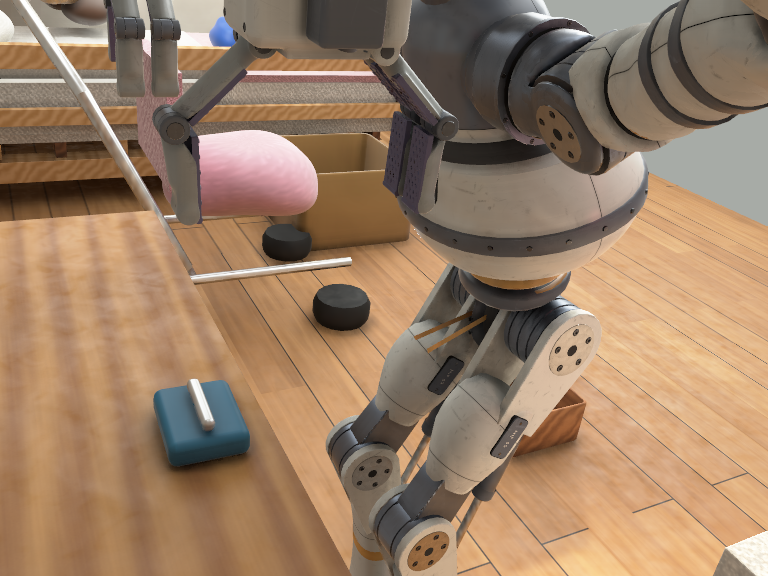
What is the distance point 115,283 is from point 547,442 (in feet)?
4.104

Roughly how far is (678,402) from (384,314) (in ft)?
2.995

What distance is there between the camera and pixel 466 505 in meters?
1.631

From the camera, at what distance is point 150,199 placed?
1.881 meters

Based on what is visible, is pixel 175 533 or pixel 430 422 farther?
pixel 430 422

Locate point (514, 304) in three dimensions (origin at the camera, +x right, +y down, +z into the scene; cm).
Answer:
(16.7, 2.1, 93.7)

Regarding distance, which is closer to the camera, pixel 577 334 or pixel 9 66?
pixel 577 334

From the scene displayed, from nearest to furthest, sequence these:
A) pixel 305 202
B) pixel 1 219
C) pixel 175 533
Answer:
pixel 175 533, pixel 305 202, pixel 1 219

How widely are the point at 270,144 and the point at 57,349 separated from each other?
1512 mm

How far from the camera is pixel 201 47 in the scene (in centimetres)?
277.0

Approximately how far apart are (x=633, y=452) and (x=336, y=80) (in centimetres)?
198.8

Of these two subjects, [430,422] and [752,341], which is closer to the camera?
[430,422]

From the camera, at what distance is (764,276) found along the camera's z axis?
2.961 meters

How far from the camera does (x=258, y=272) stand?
2123mm

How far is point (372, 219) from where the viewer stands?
2779 mm

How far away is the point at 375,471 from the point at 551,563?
600 millimetres

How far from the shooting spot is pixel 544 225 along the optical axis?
2.563ft

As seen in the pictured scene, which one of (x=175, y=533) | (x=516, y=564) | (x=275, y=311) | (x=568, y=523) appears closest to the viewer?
(x=175, y=533)

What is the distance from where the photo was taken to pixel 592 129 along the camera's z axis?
0.581 meters

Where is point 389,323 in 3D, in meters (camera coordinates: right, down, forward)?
(0.017, 0.112, 2.313)

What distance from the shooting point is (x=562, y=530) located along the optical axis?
1594 millimetres

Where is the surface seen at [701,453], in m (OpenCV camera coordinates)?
(0.817, 0.426, 1.886)

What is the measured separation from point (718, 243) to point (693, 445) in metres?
1.604
